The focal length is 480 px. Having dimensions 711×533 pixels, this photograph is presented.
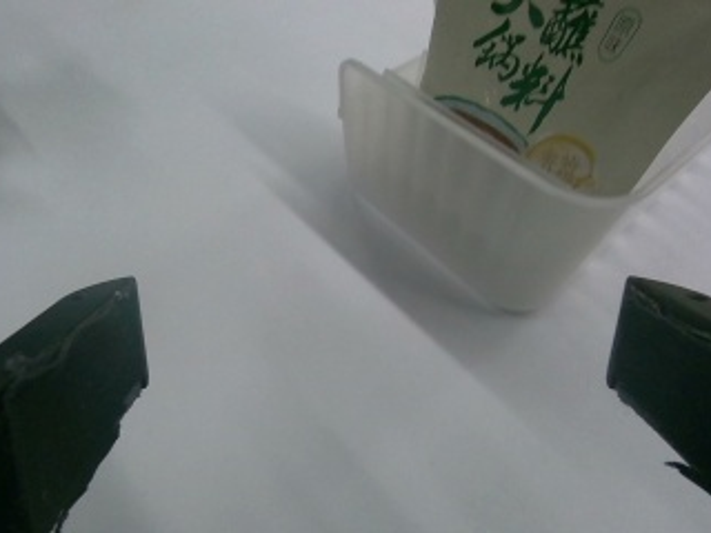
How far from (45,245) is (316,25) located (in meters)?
0.260

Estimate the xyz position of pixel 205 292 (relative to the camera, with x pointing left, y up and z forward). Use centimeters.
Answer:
(7.6, -1.3, 24.1)

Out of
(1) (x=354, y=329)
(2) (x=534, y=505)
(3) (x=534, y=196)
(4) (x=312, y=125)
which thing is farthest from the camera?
(4) (x=312, y=125)

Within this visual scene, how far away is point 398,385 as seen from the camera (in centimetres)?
21.7

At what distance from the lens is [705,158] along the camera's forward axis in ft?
1.007

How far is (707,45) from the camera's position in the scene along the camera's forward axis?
0.153 meters

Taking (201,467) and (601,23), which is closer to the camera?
(601,23)

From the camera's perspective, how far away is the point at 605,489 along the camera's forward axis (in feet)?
0.645

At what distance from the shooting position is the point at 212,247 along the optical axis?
256 millimetres

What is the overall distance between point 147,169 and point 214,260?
0.083 m

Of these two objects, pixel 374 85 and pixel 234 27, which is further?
pixel 234 27

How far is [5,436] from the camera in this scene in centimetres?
5.4

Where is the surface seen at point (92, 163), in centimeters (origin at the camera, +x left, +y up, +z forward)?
(16.2, 6.3, 28.8)

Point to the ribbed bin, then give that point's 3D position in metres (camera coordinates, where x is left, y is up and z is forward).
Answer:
(465, 209), at (-0.045, 0.023, 0.201)

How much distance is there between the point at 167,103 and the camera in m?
0.322

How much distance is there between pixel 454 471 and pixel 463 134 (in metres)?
0.133

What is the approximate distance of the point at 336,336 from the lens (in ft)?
0.753

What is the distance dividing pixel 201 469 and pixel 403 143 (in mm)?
159
